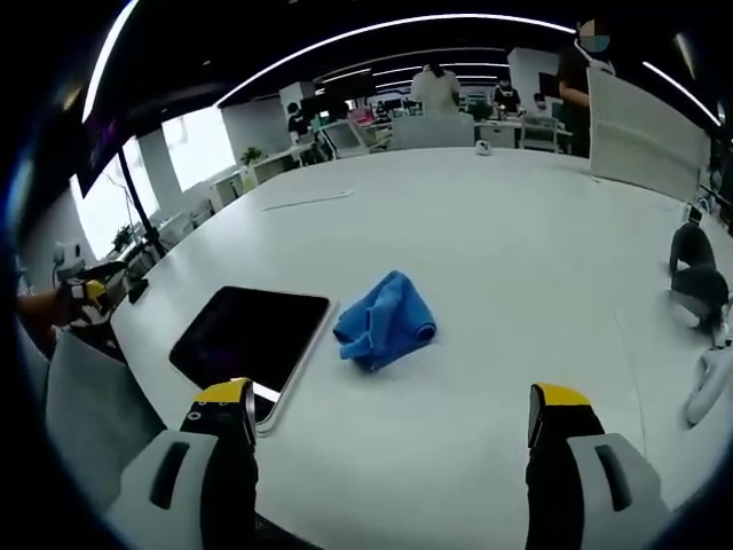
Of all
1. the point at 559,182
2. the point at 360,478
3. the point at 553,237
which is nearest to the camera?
the point at 360,478

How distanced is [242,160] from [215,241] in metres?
4.277

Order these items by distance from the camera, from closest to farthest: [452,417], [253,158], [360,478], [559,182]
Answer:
1. [360,478]
2. [452,417]
3. [559,182]
4. [253,158]

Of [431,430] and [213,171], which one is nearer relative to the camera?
[431,430]

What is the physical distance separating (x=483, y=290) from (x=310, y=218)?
38.7 cm

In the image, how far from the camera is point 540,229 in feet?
0.993

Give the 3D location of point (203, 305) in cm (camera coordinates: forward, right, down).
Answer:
(31.5, -28.8, 4.2)

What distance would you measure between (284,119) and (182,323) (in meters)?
6.181

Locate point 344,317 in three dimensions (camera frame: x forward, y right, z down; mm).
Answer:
(214, -32, 35)

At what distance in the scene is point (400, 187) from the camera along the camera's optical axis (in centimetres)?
53.9

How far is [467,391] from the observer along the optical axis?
0.511 ft

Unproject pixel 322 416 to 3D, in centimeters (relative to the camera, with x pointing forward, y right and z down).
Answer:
(15.9, -4.4, 10.5)

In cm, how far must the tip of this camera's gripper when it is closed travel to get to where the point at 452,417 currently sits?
5.9

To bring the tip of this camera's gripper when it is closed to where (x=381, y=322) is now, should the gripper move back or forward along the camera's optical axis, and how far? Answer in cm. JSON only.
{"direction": "forward", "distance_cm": 4.8}

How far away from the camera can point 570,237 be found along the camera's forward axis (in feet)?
0.898

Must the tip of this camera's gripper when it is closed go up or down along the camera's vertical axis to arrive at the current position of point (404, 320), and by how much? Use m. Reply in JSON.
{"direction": "up", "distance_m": 0.021}

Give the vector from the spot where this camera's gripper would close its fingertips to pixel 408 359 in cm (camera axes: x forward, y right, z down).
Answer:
(6.2, 1.2, 1.0)

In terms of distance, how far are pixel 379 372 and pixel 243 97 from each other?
6255 millimetres

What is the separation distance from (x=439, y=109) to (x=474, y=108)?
1.048 meters

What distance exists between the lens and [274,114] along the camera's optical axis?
4.361 m

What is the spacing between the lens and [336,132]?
1.827 metres

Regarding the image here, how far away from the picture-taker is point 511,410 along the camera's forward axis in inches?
5.27

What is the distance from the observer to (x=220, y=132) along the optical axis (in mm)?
3563

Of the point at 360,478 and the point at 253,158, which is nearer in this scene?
the point at 360,478

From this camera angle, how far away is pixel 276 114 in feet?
14.474

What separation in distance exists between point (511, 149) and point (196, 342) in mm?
1162

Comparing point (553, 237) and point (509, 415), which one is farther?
point (553, 237)
